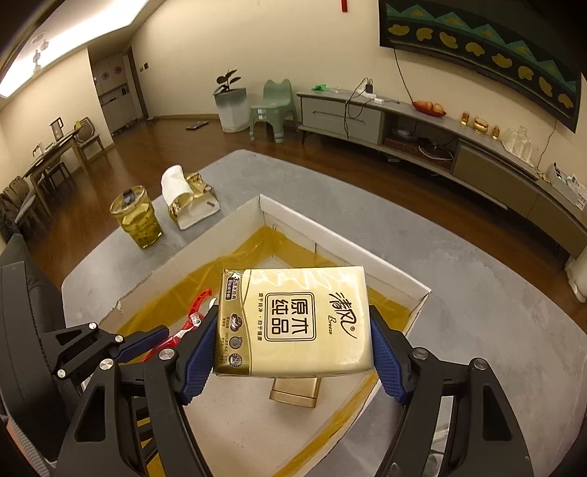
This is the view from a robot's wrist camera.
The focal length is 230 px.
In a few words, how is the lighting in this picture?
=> Bright, even indoor lighting
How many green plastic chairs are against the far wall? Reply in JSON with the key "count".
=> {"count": 1}
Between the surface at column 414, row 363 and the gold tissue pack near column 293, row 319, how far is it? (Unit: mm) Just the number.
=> 55
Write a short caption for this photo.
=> Gripper holding a tissue pack over an open box
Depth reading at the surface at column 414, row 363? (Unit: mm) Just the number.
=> 67
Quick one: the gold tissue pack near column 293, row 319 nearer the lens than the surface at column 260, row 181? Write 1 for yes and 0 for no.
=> 1
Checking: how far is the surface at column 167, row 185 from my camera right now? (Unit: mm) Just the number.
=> 399
